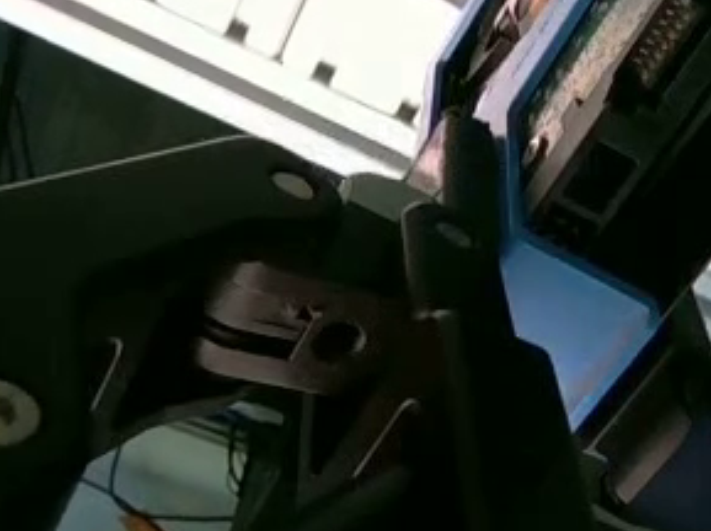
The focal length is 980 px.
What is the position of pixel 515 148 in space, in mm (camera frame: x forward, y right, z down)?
(151, 25, -18)

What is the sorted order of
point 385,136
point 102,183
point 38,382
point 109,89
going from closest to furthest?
point 38,382, point 102,183, point 385,136, point 109,89

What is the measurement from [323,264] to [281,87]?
335 mm

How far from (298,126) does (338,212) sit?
33.4cm

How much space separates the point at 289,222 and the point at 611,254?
0.049 metres

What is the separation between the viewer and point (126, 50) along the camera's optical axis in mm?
435

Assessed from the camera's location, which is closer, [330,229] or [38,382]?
[38,382]

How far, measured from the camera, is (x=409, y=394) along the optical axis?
0.322 feet

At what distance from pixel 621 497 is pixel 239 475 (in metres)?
1.348

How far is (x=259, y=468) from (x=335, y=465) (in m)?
1.260

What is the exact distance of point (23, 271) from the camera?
0.289ft

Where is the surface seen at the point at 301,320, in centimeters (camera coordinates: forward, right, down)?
(11.2, -0.6, 0.6)

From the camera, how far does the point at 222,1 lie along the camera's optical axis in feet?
1.380

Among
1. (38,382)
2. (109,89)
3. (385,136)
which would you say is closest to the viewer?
(38,382)

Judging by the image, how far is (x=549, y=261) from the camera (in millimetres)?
130

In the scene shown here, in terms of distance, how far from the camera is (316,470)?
111mm

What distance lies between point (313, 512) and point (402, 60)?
361 mm

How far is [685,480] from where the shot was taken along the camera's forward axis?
0.115 m

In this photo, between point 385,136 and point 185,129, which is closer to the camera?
point 385,136

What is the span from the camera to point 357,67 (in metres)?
0.428

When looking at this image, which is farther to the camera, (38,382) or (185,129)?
(185,129)

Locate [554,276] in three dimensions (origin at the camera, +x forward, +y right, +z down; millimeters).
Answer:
(131, 27, 2)

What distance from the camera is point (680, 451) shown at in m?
0.119
